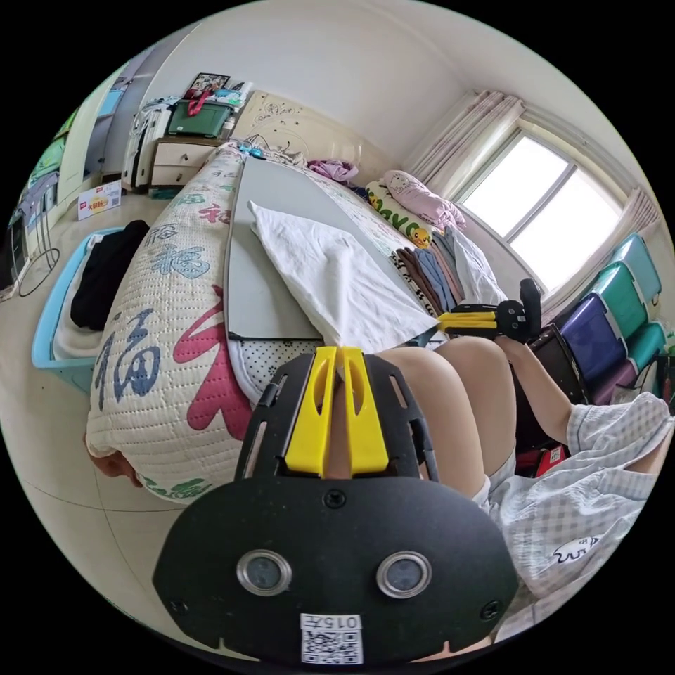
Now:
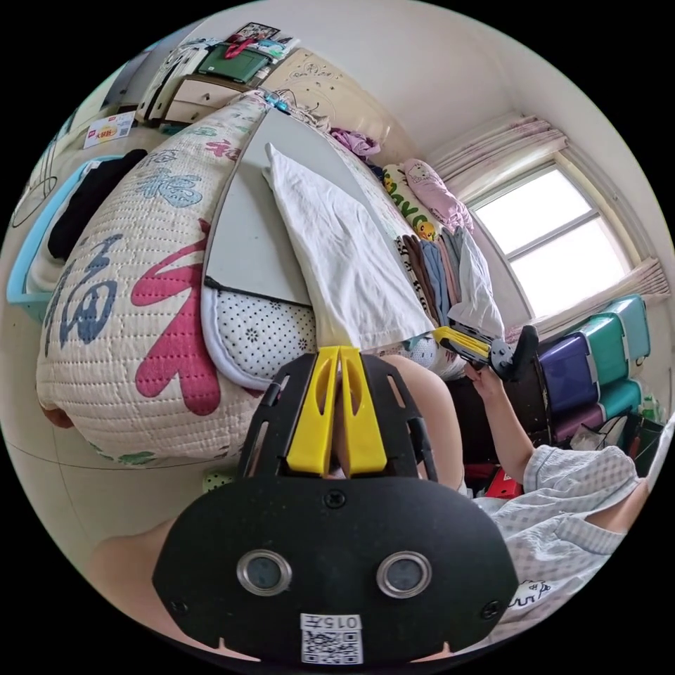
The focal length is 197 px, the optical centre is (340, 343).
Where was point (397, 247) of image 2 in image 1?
[393, 262]
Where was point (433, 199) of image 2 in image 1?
[419, 204]
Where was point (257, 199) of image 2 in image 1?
[255, 257]
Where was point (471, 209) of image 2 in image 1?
[458, 203]
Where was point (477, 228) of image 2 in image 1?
[469, 220]
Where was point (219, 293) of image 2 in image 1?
[242, 343]
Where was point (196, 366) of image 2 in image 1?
[234, 401]
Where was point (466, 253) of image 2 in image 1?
[459, 250]
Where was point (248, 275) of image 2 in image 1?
[262, 325]
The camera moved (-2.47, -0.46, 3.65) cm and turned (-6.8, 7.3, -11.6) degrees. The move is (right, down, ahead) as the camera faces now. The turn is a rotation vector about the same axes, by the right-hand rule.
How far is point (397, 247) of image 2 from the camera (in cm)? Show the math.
In image 1: (393, 262)
Lens distortion: too large to triangulate
Depth ≈ 63.6 cm
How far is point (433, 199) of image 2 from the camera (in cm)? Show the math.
In image 1: (419, 204)
Lens distortion: too large to triangulate
Depth ≈ 118.1 cm
